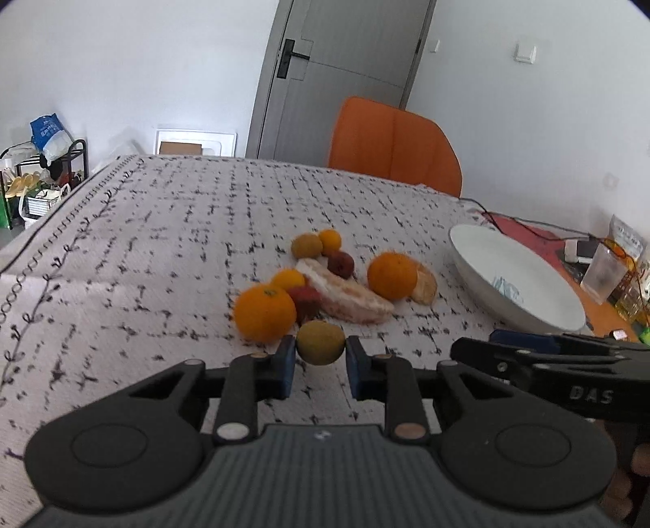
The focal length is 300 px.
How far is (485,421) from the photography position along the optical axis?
57 millimetres

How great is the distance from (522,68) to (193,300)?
135.8cm

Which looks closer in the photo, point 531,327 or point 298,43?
point 531,327

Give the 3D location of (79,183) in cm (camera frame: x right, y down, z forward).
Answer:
(-139.9, -50.6, 126.4)

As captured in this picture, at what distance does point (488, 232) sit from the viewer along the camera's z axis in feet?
1.237

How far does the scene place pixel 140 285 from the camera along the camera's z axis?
194 millimetres

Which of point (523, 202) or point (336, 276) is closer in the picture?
point (336, 276)

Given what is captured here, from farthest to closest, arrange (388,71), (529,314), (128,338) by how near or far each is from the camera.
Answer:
(388,71)
(529,314)
(128,338)

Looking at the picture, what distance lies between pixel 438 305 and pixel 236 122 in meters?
1.592

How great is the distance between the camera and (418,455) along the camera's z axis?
0.051 m

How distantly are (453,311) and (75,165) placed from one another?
1939mm

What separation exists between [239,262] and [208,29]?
1602mm

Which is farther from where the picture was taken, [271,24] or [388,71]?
[388,71]

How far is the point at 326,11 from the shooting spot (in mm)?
1182

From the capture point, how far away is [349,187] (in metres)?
0.470

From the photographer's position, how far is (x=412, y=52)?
4.648 ft

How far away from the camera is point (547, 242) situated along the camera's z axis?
62.0 cm

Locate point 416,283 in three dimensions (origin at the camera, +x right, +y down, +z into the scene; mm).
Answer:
(80, 11, 252)

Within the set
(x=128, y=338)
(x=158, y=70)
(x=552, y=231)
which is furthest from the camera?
(x=158, y=70)

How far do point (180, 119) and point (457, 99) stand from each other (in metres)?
1.454

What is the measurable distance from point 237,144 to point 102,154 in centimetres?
84.5

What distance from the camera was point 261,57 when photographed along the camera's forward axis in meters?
1.285

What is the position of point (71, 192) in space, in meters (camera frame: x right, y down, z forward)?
(-0.324, -0.101, 0.279)
